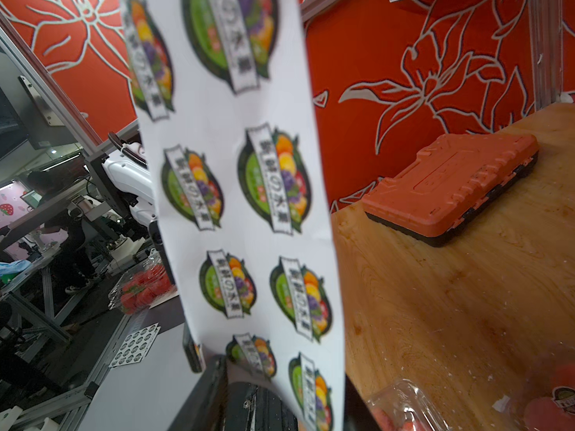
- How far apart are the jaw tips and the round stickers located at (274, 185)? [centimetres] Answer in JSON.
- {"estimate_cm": 6.6}
